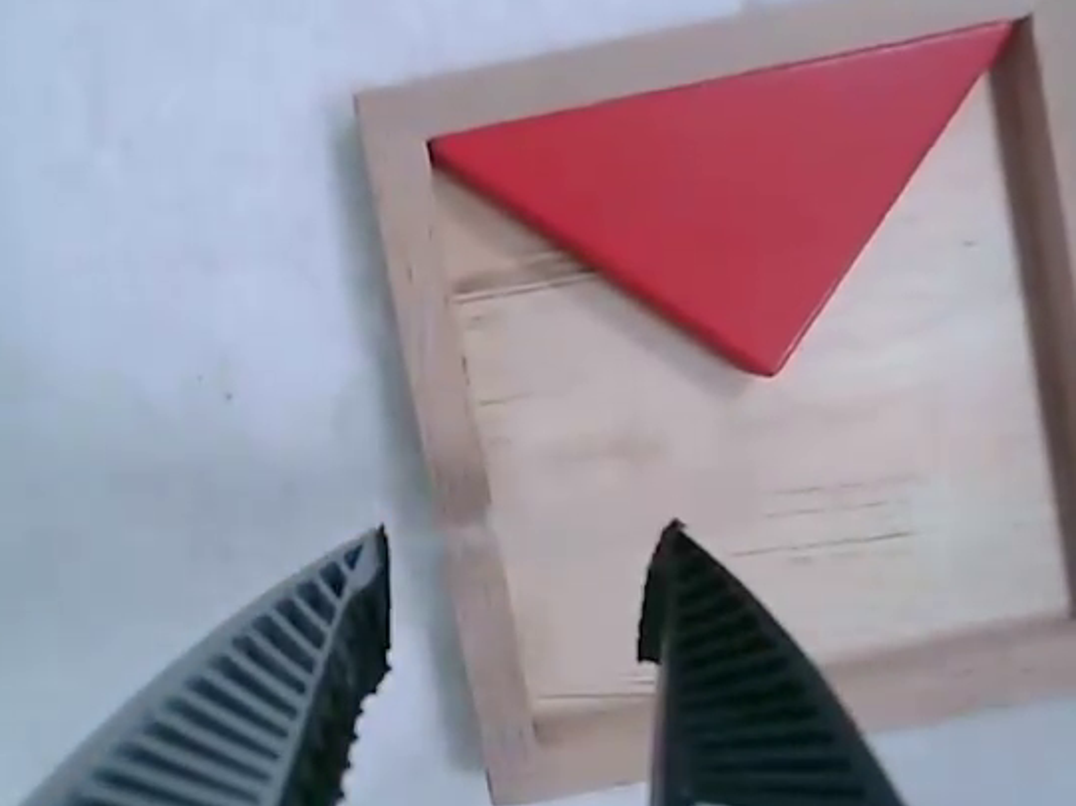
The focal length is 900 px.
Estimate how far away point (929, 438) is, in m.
0.153
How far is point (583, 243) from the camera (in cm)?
14.6
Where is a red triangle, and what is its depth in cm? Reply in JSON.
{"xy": [736, 182], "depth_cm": 14.5}
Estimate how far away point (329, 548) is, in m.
0.157
